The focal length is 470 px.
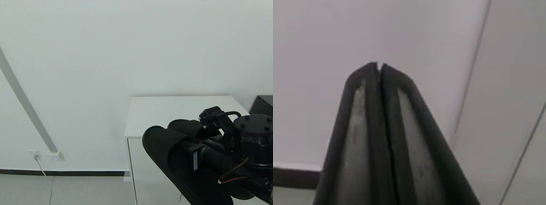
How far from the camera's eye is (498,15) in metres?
0.62

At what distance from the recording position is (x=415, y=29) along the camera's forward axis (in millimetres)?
697

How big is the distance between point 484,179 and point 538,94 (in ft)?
0.67

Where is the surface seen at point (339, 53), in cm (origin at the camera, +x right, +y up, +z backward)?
(-11.3, 7.7, -72.5)

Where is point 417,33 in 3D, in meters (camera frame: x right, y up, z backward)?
(0.009, 0.103, -0.704)

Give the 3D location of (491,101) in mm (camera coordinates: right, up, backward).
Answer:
(104, 1, -635)

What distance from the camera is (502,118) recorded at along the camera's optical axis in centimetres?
58.5

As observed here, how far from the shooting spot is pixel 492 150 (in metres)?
0.62

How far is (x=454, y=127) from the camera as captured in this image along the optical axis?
847mm

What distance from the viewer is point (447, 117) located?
2.725 ft

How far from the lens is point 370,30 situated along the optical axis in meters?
0.70

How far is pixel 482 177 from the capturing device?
65.3 cm

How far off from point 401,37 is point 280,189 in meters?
0.46

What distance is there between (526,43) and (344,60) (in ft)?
1.05

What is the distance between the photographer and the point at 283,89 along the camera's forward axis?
77.7 centimetres
